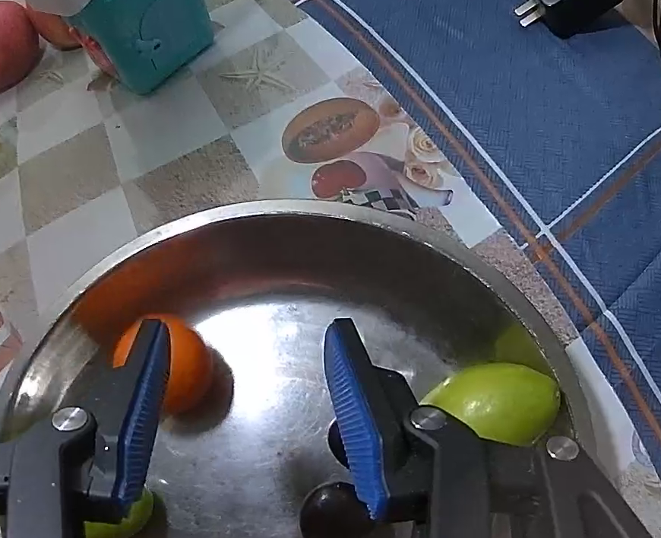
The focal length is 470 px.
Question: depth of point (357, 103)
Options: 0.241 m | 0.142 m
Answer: 0.241 m

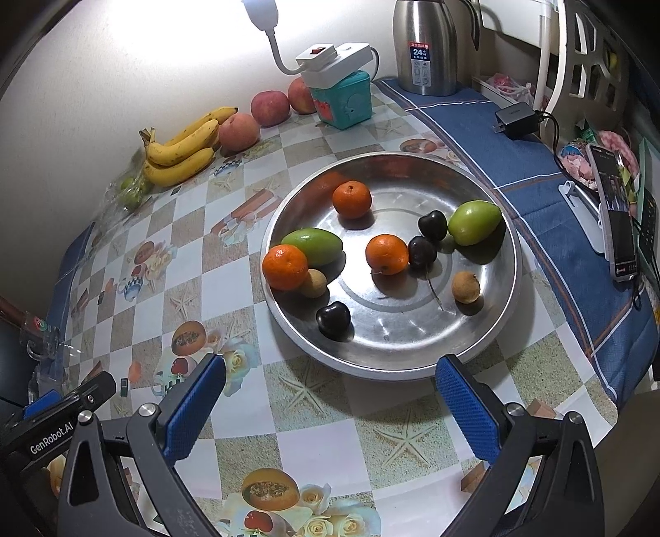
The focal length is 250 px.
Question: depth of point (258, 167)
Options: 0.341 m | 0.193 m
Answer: 0.341 m

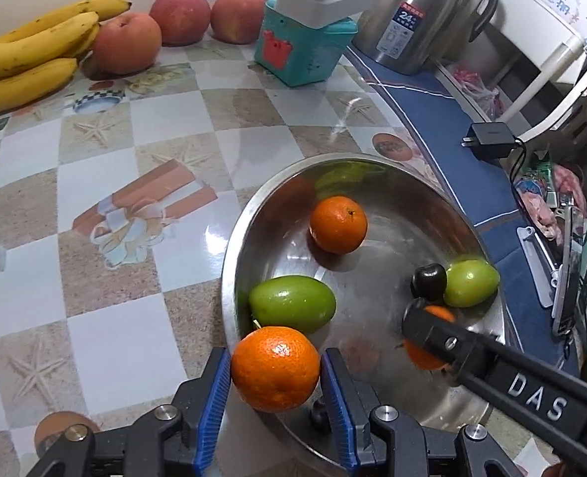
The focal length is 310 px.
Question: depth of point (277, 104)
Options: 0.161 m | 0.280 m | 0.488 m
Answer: 0.280 m

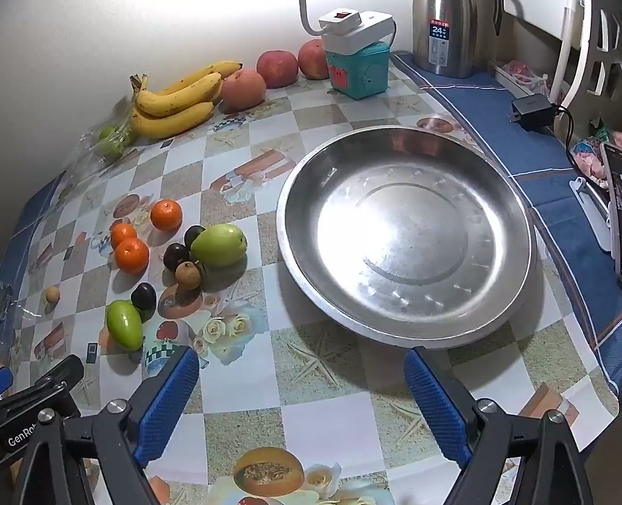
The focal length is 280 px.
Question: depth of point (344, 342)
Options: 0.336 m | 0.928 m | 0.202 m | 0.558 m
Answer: 0.202 m

